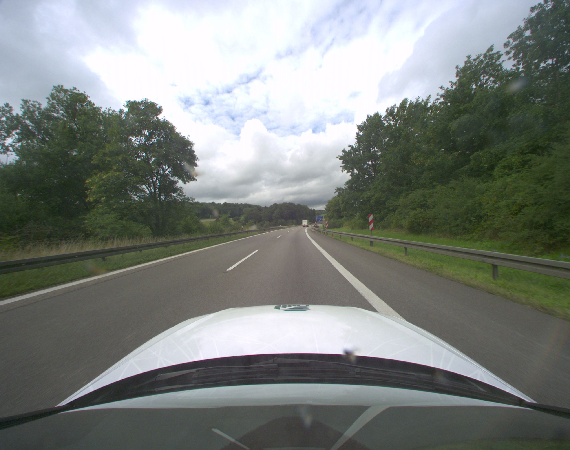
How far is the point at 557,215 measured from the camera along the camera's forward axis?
24.0 feet

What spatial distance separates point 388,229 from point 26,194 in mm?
32236

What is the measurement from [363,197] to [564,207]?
71.9 ft

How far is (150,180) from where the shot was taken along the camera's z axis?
1896 centimetres

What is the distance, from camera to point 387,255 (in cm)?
966

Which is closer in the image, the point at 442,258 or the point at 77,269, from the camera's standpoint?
the point at 77,269

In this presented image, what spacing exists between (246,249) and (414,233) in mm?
15054

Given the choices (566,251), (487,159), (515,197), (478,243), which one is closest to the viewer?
(566,251)

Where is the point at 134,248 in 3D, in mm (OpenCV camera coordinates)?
(-6918, 1092, 9545)

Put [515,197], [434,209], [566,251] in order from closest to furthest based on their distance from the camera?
1. [566,251]
2. [515,197]
3. [434,209]

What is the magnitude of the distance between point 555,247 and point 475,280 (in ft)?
20.3

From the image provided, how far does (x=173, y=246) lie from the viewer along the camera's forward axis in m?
12.6

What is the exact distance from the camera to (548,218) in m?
7.67

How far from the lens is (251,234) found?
3065 centimetres

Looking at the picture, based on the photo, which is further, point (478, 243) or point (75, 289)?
point (478, 243)

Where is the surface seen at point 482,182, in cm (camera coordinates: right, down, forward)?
(1152, -242, 1271)

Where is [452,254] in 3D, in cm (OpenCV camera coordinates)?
(501, 92, 652)

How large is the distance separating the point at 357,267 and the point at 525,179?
8.95 m

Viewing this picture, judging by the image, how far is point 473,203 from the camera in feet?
38.4

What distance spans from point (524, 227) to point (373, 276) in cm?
834

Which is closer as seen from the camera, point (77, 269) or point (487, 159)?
point (77, 269)

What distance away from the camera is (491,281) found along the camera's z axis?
4903mm

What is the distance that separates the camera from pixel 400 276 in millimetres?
6081
